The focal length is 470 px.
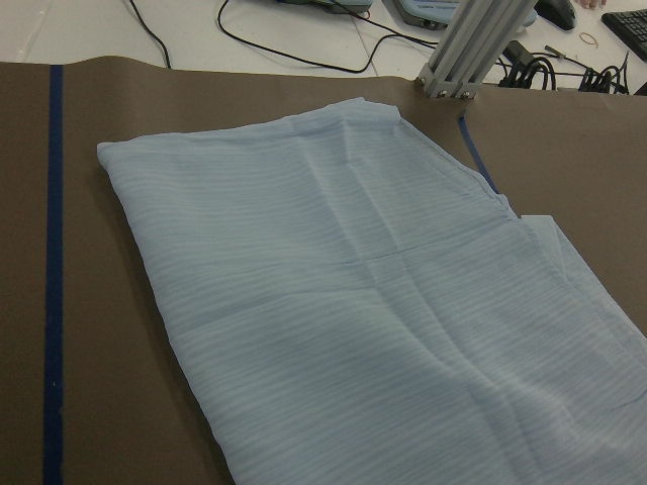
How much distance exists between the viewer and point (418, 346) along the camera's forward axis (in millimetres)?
363

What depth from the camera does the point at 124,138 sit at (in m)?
0.39

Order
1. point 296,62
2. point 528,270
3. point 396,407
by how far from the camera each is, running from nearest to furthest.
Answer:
point 396,407
point 528,270
point 296,62

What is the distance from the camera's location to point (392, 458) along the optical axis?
0.31m

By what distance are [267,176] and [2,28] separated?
0.40 m

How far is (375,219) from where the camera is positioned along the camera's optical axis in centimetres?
41.9

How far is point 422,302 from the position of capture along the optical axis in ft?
1.26

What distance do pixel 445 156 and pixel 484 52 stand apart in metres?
0.12

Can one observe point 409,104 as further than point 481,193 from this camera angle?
Yes

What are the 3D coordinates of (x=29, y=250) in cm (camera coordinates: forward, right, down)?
(31.8, -19.9, 0.3)

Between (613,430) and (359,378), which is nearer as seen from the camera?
(359,378)

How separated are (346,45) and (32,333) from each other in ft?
1.98

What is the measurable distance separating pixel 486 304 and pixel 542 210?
0.489 feet

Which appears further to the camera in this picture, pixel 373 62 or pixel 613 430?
pixel 373 62

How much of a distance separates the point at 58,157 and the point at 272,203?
0.17 meters

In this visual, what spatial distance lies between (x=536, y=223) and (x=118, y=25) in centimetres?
56.1

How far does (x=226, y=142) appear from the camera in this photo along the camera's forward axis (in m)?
0.41

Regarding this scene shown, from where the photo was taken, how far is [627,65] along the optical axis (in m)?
0.96

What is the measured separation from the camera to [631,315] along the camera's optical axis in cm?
44.4

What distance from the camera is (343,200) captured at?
0.42 m

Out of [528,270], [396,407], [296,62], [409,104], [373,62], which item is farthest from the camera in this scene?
[373,62]

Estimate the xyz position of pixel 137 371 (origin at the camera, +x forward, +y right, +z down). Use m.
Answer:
(0.298, -0.118, 0.080)

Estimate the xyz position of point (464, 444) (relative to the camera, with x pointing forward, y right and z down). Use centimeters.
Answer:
(32.8, 9.8, 13.9)
